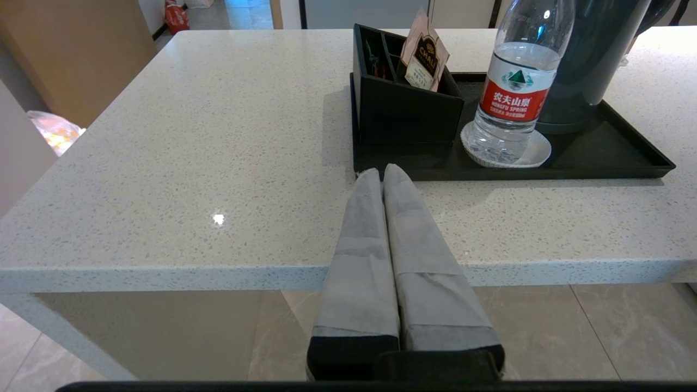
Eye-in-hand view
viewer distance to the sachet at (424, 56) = 17in.
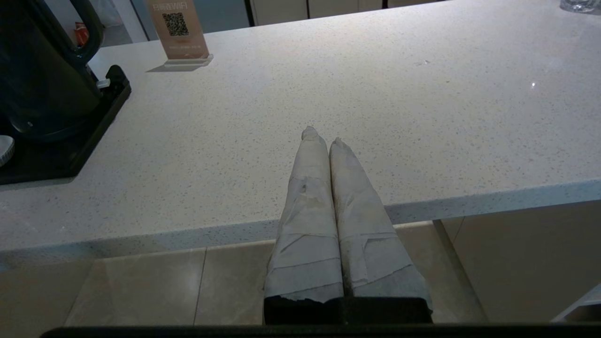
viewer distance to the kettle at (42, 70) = 16in.
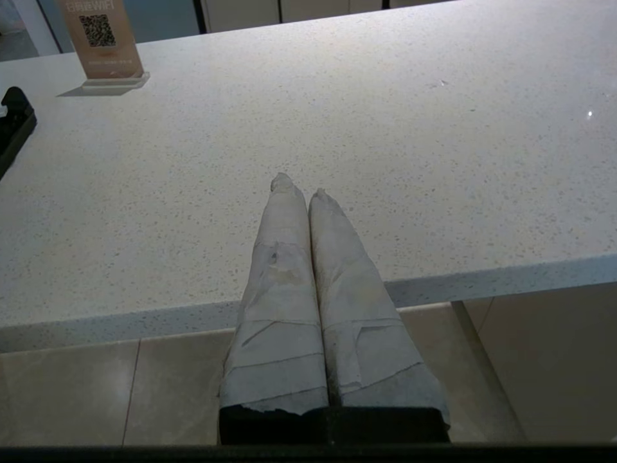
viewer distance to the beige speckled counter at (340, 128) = 19in.
